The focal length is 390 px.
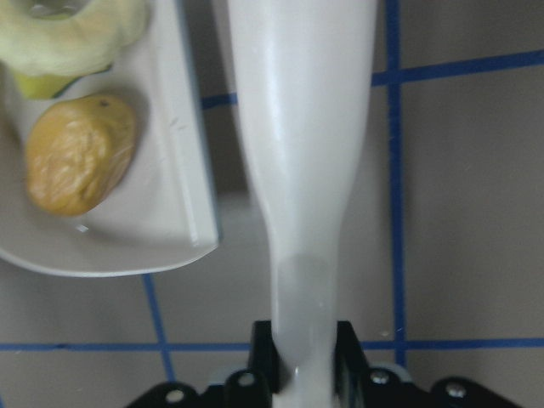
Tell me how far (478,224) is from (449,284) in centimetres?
5.8

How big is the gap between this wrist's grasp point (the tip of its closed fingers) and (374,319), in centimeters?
22.0

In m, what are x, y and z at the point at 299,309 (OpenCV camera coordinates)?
(0.008, 0.037, 0.134)

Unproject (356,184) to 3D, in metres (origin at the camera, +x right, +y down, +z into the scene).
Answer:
(0.065, -0.014, 0.324)

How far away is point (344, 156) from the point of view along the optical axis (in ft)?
0.43

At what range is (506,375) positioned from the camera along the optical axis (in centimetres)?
35.4

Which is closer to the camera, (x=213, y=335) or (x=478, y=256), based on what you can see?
(x=478, y=256)

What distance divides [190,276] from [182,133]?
6.02 inches

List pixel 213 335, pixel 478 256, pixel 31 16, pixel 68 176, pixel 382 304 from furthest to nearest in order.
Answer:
pixel 213 335 → pixel 382 304 → pixel 478 256 → pixel 68 176 → pixel 31 16

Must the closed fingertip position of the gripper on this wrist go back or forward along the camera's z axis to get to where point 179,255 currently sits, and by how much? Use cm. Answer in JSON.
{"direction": "forward", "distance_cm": 16.0}

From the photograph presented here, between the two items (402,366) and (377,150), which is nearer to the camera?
(377,150)

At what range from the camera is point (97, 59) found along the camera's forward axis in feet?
0.84

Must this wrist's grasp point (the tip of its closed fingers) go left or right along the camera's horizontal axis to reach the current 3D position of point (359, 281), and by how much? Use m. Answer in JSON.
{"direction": "right", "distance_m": 0.063}

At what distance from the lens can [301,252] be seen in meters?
0.13

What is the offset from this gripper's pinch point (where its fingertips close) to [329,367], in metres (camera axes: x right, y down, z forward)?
(0.008, -0.002, -0.022)

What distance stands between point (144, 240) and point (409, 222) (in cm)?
22.8

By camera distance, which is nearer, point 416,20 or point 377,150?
point 416,20

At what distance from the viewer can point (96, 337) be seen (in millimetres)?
426

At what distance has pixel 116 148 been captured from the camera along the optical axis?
0.28 metres

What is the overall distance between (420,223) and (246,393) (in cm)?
25.4

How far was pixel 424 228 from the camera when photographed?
326 mm

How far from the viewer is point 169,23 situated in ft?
0.88

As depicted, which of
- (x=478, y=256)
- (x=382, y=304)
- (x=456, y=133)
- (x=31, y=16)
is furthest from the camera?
(x=382, y=304)

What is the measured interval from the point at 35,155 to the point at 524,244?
376 millimetres

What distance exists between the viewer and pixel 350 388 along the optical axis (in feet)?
0.39

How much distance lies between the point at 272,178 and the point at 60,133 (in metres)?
0.20

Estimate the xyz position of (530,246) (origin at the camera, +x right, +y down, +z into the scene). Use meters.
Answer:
(0.204, 0.036, 0.315)
